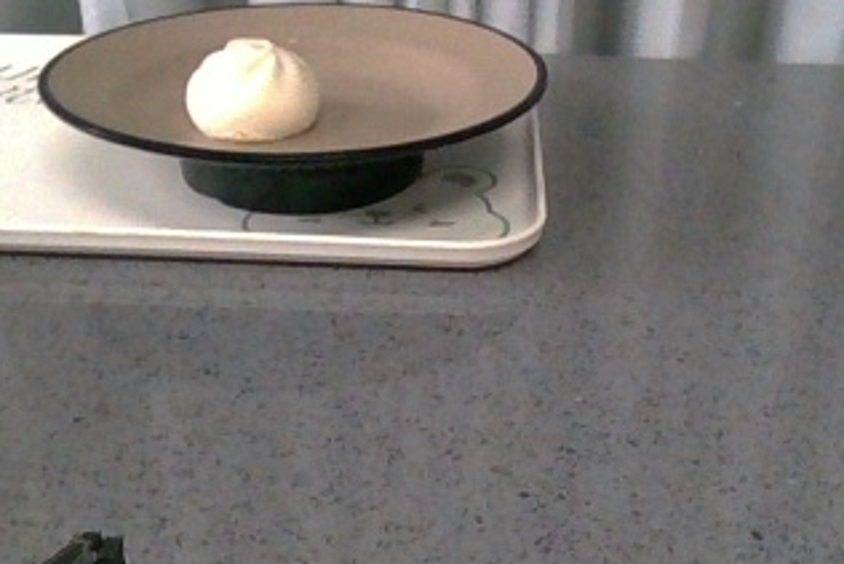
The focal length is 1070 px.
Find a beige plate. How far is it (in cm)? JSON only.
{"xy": [409, 81], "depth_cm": 54.9}
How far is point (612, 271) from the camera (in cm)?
43.5
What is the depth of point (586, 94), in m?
0.640
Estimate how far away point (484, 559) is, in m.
0.286
